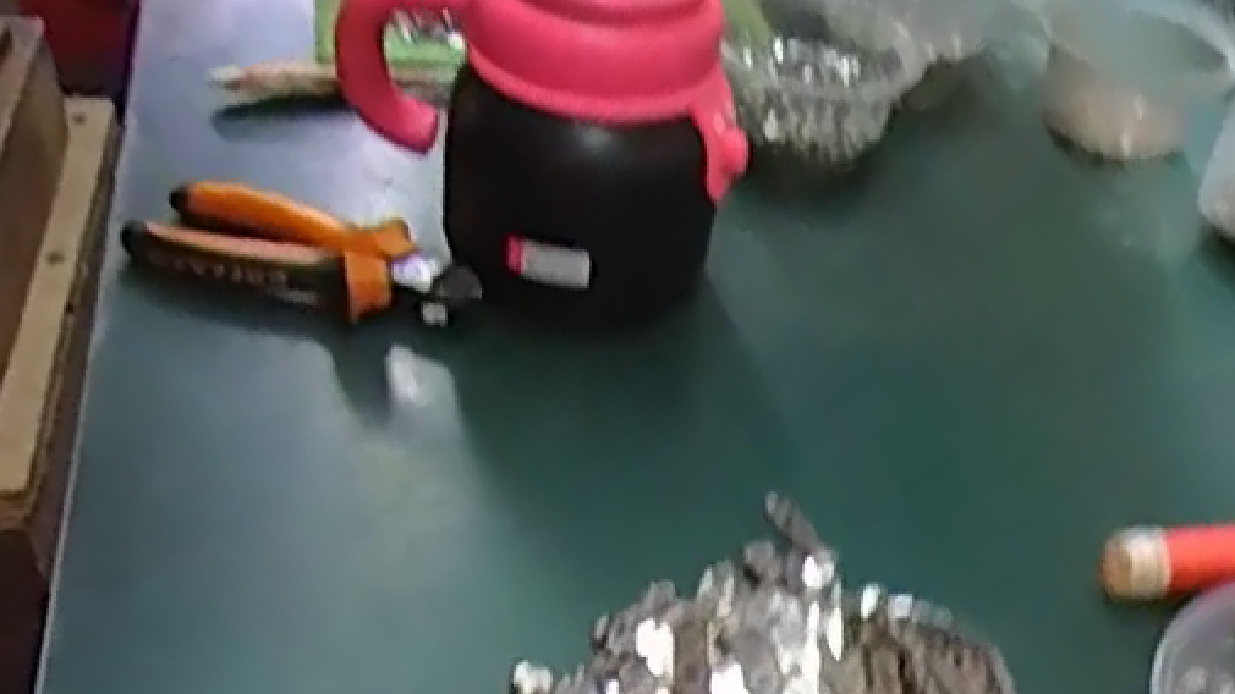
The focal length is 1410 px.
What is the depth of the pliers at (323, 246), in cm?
60.6
